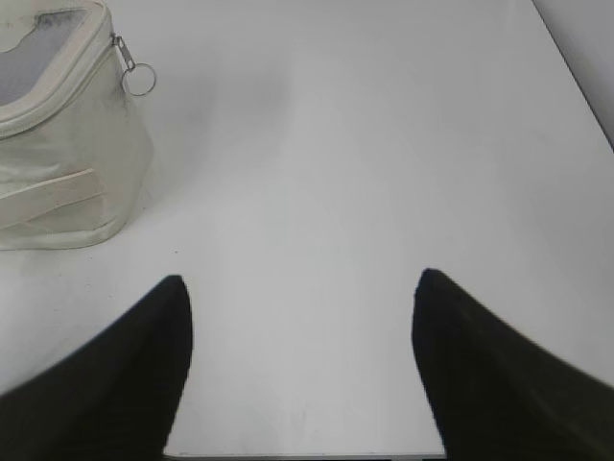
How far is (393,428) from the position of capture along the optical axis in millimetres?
322

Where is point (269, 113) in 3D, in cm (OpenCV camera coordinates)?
(-4.2, -10.4, 49.3)

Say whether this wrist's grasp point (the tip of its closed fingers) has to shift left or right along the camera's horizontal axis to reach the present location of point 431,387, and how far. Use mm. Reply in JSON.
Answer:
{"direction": "right", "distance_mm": 29}

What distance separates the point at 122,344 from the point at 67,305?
33.0cm

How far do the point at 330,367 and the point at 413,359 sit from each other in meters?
0.061

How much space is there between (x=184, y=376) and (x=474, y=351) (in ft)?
0.222

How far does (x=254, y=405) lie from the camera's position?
33.0 centimetres

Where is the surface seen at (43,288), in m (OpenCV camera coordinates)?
(-0.213, 0.061, 0.381)

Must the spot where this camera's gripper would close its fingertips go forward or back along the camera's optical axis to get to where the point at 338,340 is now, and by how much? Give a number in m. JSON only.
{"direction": "forward", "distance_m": 0.235}

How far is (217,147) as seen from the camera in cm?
46.6

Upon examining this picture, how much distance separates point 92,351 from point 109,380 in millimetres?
12

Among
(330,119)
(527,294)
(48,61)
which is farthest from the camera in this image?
(330,119)

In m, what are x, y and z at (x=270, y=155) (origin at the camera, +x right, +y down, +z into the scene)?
(-0.038, -0.057, 0.461)

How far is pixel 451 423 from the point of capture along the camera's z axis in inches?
3.84

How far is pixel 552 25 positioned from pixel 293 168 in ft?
1.335

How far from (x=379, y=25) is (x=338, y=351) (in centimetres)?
40.7

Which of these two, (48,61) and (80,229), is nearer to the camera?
(48,61)

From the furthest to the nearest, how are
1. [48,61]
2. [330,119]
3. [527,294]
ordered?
[330,119] → [527,294] → [48,61]

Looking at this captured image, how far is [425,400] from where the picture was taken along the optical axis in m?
0.333

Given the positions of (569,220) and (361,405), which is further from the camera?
(569,220)

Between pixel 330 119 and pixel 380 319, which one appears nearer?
pixel 380 319

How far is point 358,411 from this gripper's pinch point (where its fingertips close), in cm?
23.8

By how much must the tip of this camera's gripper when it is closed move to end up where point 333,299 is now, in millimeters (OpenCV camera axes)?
(21, 43, 254)

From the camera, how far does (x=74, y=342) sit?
35.6 cm

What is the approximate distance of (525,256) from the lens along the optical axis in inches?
15.66

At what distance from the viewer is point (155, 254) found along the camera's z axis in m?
0.398

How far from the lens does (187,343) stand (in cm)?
11.5
